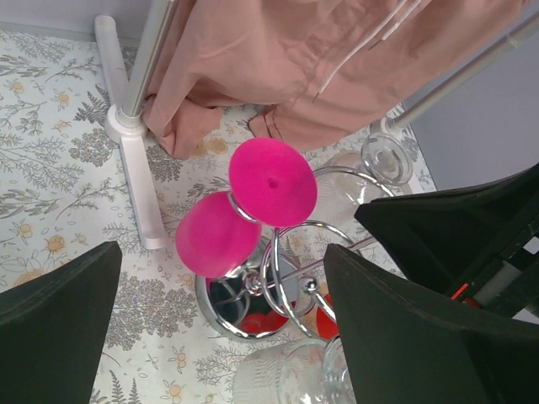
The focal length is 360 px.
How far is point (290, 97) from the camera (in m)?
0.531
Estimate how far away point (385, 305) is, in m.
0.095
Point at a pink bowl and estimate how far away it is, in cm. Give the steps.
Pixel: (216, 236)
Opposite edges: (189, 212), (241, 264)
Apparent span = sqrt((241 - 189)^2 + (264 - 212)^2) = 74 px
Real span: about 7.2 cm
Depth = focal length * real span / apparent span = 360 * 7.2 / 74 = 35.0 cm
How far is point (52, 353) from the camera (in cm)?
9.3
